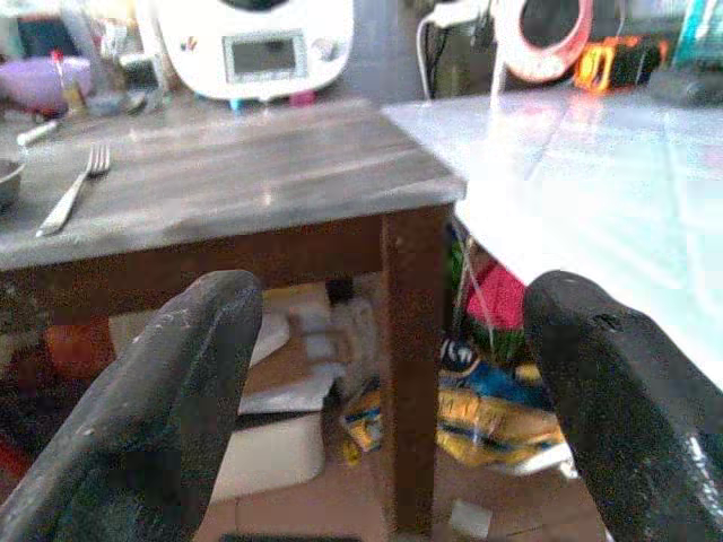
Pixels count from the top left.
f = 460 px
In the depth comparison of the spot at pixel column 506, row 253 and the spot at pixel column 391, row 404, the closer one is the spot at pixel column 506, row 253.
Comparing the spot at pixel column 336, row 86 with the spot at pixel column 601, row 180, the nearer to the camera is the spot at pixel column 601, row 180.
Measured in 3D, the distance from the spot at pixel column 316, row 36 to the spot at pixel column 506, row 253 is 0.504 m.
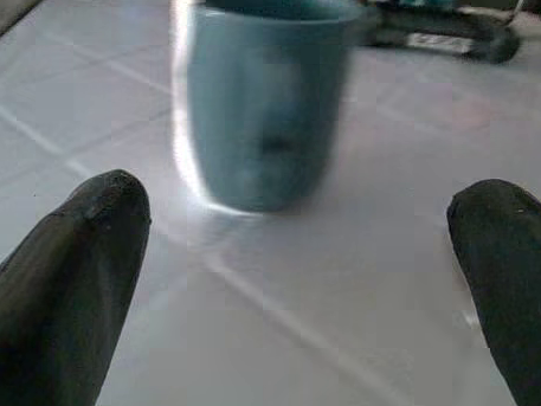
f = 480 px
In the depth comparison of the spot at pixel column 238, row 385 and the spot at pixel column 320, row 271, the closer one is the spot at pixel column 238, row 385.
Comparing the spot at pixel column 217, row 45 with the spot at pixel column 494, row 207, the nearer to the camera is the spot at pixel column 494, row 207.
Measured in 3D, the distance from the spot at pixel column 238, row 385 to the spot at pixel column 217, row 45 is 0.116 m.
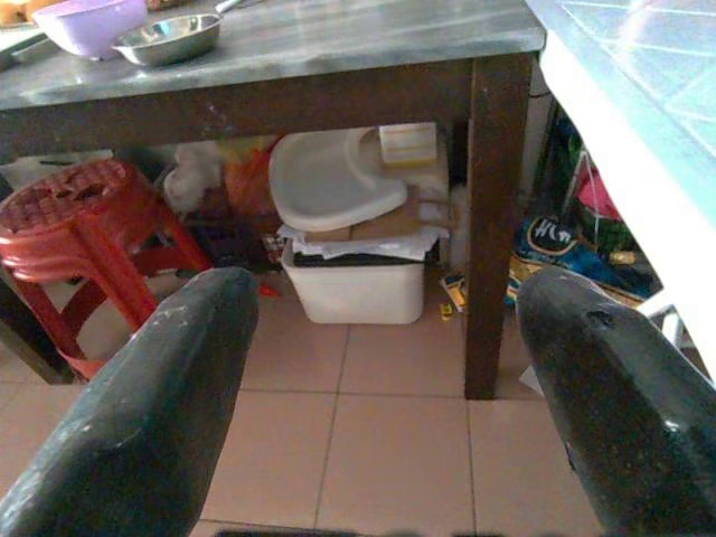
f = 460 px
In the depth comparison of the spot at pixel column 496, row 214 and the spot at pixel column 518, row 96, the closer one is the spot at pixel column 518, row 96.
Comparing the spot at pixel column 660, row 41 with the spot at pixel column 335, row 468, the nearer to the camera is the spot at pixel column 660, row 41.
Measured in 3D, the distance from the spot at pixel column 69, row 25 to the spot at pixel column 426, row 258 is 0.695 m.
